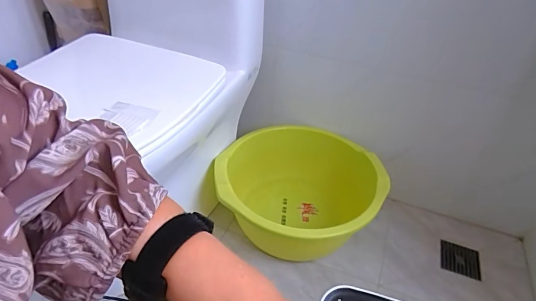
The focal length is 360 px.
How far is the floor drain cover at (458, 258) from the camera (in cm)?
94.7
